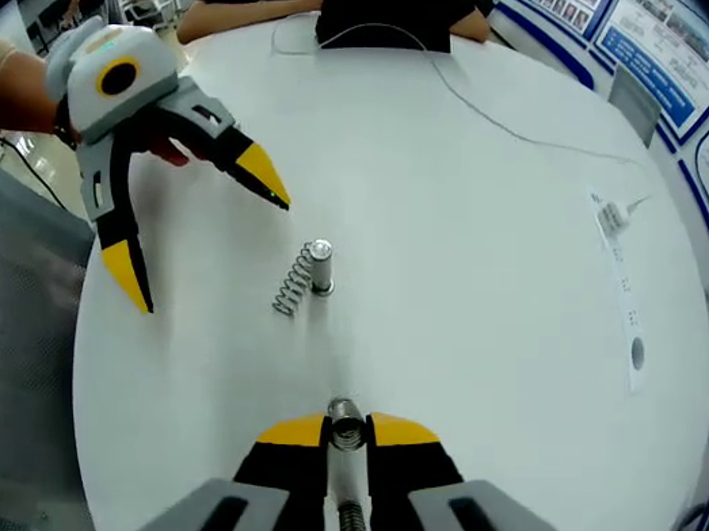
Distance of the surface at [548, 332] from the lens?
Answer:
Roughly 202 mm
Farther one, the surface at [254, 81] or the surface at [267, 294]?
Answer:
The surface at [254, 81]
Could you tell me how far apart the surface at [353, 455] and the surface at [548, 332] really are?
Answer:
Roughly 187 mm
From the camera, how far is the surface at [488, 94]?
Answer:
Roughly 336 mm
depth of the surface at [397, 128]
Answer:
Roughly 273 mm
